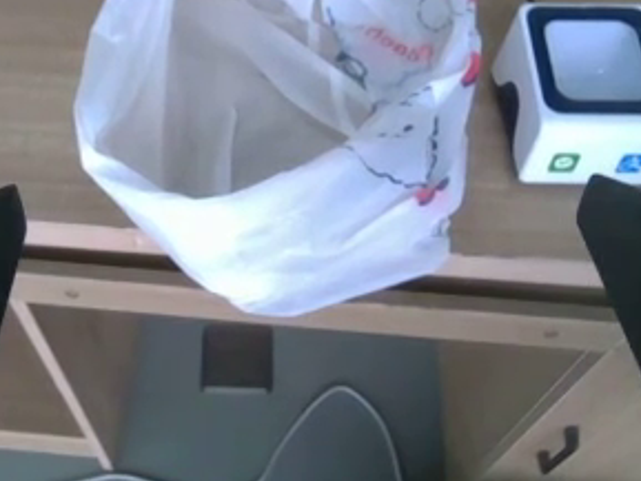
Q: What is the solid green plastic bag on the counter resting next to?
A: The bag is white and translucent, not green; it's next to a white device.
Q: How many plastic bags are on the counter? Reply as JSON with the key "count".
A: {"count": 1}
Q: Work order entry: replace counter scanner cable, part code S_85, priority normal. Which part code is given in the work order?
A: S_85
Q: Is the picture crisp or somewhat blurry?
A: Somewhat blurry
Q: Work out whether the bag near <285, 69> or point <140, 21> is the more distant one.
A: the bag near <285, 69>
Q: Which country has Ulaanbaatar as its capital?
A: Mongolia
